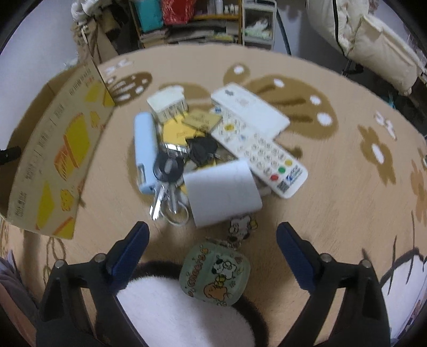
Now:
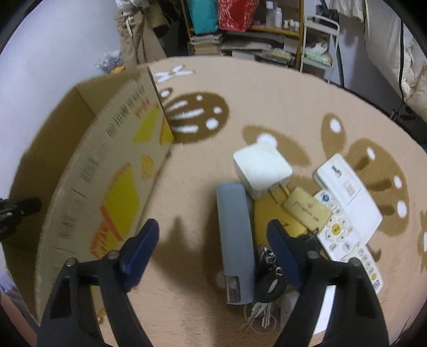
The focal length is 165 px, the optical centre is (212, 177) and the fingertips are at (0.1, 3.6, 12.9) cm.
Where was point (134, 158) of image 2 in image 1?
[85, 110]
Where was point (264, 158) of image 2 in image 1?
[167, 95]
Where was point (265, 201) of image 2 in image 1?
[169, 122]
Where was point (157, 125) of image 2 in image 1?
[100, 92]
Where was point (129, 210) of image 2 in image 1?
[82, 146]
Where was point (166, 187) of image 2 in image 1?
[108, 132]
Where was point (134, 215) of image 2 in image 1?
[87, 151]
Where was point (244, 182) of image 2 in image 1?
[152, 112]
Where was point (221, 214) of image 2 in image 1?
[135, 131]
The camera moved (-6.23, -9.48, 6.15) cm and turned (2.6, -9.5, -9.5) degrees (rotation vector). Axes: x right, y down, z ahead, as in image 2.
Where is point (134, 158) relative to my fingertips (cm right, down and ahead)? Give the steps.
Match in image 1: (85, 110)
Lens distortion: too large to triangulate
Estimated depth ≈ 13.8 cm
Right of the camera ≈ -7.1 cm
Down from the camera ≈ -1.8 cm
From the fingertips = (right, down, depth) − fingertips = (-7.1, -1.8, 13.8) − (0.1, 3.6, 12.9) = (-7.2, -5.4, 0.9) cm
Between the fingers? no
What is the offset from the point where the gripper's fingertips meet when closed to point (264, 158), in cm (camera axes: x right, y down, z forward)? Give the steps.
Match in image 1: (167, 95)
Lens distortion: too large to triangulate
Estimated depth ≈ 15.6 cm
Right of the camera ≈ 5.2 cm
Down from the camera ≈ -1.9 cm
From the fingertips = (right, down, depth) − fingertips = (5.2, -1.9, 15.6) − (0.1, 3.6, 12.9) = (5.1, -5.5, 2.7) cm
Between the fingers? no
